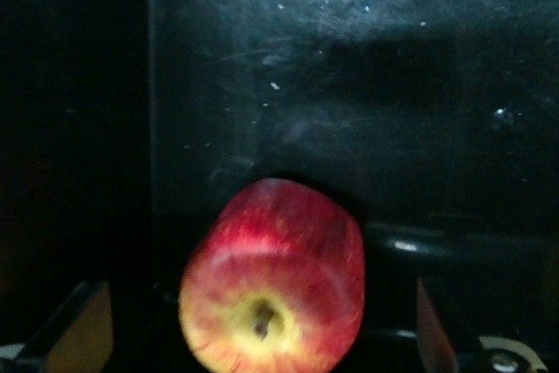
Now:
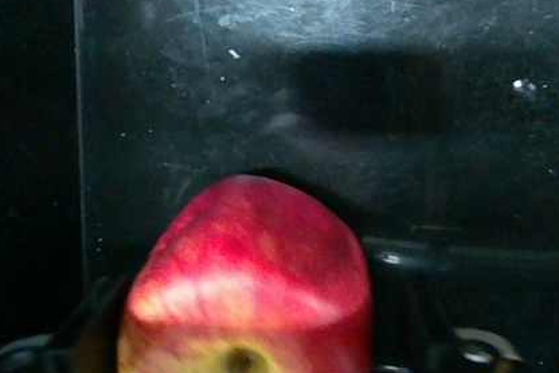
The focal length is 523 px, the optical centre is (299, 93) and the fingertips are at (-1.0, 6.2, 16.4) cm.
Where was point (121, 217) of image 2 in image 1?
[183, 209]
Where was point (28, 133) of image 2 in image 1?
[119, 147]
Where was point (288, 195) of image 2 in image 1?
[302, 193]
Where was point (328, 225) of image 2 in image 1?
[331, 214]
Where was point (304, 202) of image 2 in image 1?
[314, 198]
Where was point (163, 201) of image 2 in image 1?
[216, 198]
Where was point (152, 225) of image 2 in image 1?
[207, 216]
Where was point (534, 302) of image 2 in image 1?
[515, 281]
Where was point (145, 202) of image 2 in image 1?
[202, 198]
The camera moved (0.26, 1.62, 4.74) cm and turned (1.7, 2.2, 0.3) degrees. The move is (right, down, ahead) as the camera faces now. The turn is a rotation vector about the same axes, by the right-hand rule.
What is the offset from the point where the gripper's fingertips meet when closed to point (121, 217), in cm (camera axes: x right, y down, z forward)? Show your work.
In image 1: (183, 209)
Lens distortion: small
Without the rotation = (183, 209) rotated by (-1.7, -2.2, -0.3) degrees = (161, 227)
Parallax in x = 161 - 121 = 40 px
Pixels from centre = 161 - 299 = -138 px
Depth = (focal length × move right - pixels from centre × move ahead) / parallax = (523 × 0.26 - (-138) × 4.74) / 40 = (135.98 - (-654.12)) / 40 = 790.1 / 40 = 19.8 cm
Right of the camera = (x - centre x) × depth / focal length = (121 - 299) × 19.8 / 523 = -6.7 cm
Down from the camera = (y - centre y) × depth / focal length = (217 - 93) × 19.8 / 523 = 4.7 cm
Offset = (right, down, depth) - fingertips = (-6.7, 4.7, 19.8) - (-1.0, 6.2, 16.4) = (-5.7, -1.5, 3.4) cm
Between the fingers? no
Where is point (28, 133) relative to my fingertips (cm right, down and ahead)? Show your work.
In image 1: (119, 147)
Lens distortion: small
Without the rotation = (119, 147) rotated by (-1.7, -2.2, -0.3) degrees = (96, 165)
Parallax in x = 96 - 28 = 68 px
Pixels from centre = 96 - 299 = -203 px
Depth = (focal length × move right - pixels from centre × move ahead) / parallax = (523 × 0.26 - (-203) × 4.74) / 68 = (135.98 - (-962.22)) / 68 = 1098.2 / 68 = 16.2 cm
Right of the camera = (x - centre x) × depth / focal length = (28 - 299) × 16.2 / 523 = -8.4 cm
Down from the camera = (y - centre y) × depth / focal length = (133 - 93) × 16.2 / 523 = 1.2 cm
Offset = (right, down, depth) - fingertips = (-8.4, 1.2, 16.2) - (-1.0, 6.2, 16.4) = (-7.4, -5.0, -0.2) cm
Between the fingers? no
